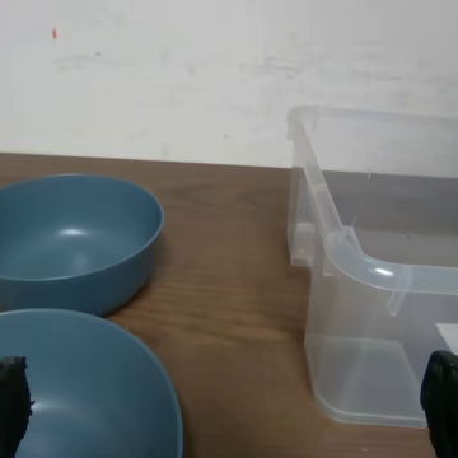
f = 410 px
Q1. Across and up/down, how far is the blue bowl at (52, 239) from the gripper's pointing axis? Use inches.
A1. Move 6.3 inches to the left and 4.4 inches down.

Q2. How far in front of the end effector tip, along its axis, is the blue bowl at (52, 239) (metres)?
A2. Approx. 0.285 metres.

